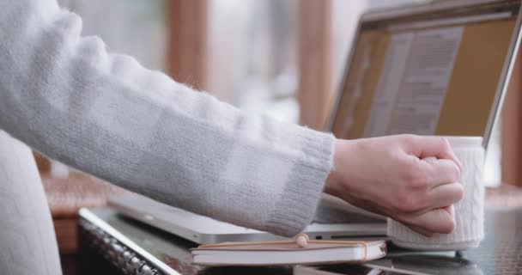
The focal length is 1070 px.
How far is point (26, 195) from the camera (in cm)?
102.3
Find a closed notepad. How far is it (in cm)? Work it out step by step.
Location: (288, 253)
Endpoints: (193, 256), (385, 251)
Size in the image = √((385 - 193)² + (256 - 251)²) = 192 px
Physical size ≈ 14.8 cm
Depth = focal length × physical size / size in the image = 1070 × 14.8 / 192 = 82.5 cm
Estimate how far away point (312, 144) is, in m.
0.874
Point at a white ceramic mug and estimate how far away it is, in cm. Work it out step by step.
Location: (462, 208)
Endpoints: (430, 249), (482, 138)
Size in the image = √((482 - 430)² + (249 - 138)²) = 123 px
Physical size ≈ 10.5 cm
Depth = focal length × physical size / size in the image = 1070 × 10.5 / 123 = 91.3 cm
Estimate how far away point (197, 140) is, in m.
0.848
